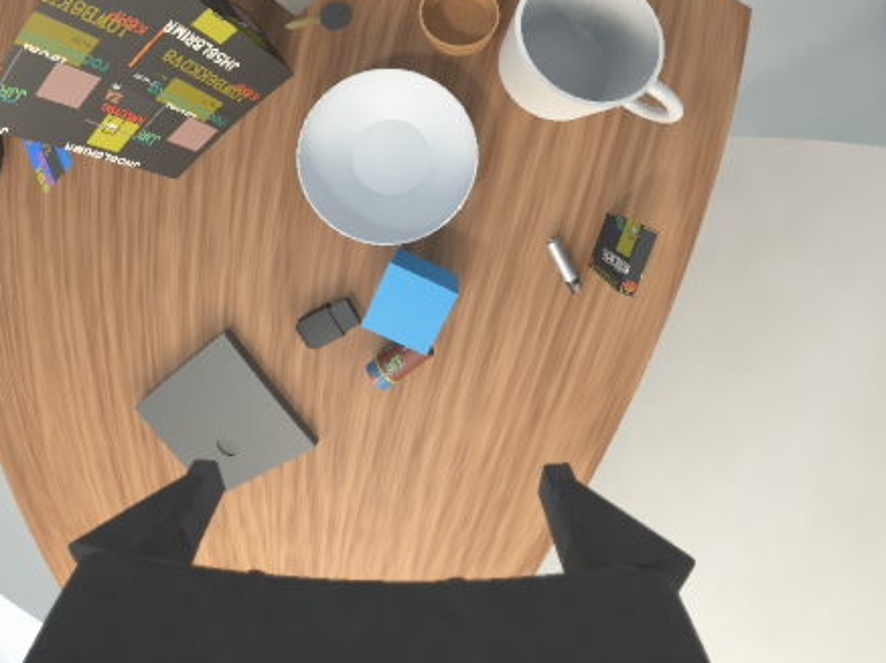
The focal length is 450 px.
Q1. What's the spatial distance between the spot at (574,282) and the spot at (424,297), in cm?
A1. 11.7

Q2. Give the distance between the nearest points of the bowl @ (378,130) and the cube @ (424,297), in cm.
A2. 0.8

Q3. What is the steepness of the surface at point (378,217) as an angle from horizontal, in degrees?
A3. 36

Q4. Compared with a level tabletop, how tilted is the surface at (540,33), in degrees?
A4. 0

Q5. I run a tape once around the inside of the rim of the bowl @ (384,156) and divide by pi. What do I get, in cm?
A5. 11.8

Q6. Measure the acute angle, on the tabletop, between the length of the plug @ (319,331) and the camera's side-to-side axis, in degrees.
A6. 26

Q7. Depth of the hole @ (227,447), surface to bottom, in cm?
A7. 0.3

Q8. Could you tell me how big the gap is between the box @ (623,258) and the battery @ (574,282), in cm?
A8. 1.2

